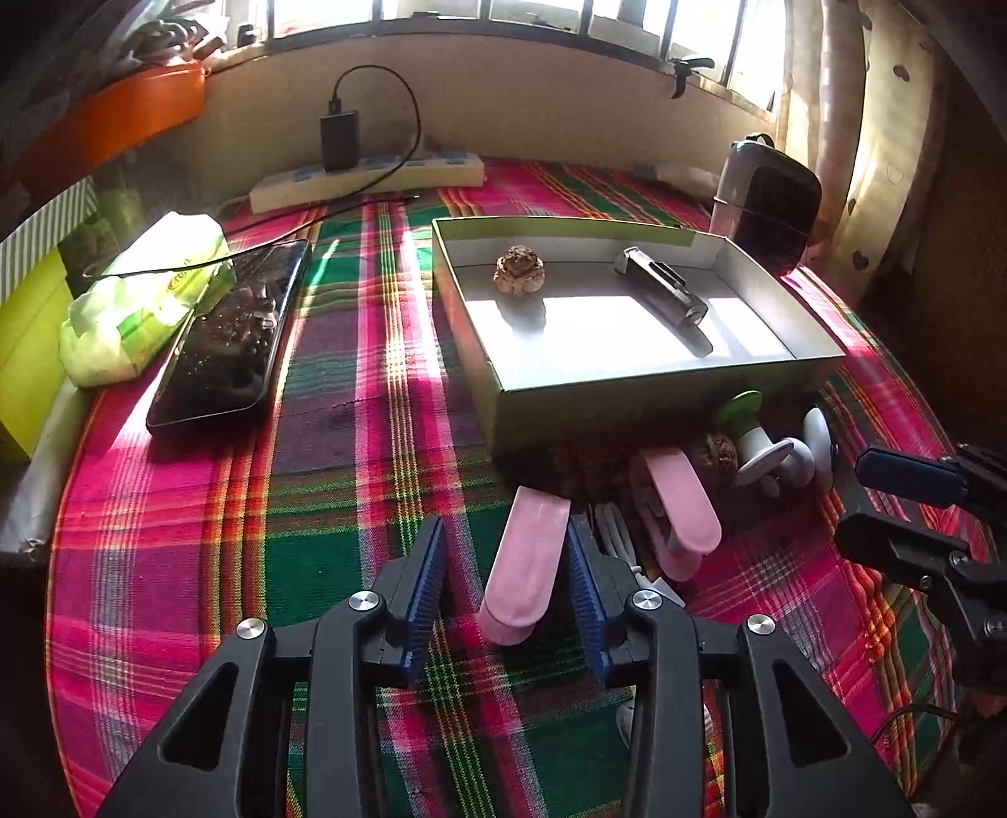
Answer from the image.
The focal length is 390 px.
Prompt: Is it the pink clip at 522,577 or the black phone that's farther from the camera?
[A] the black phone
[B] the pink clip
Response: A

Prompt: Could you tell me the width of the pink clip at 522,577?
Response: 1.8 centimetres

Prompt: Quick check: how far is the pink clip at 522,577 from the black phone at 221,362?
[A] 34.8 centimetres
[B] 17.2 centimetres
[C] 24.5 centimetres
Response: B

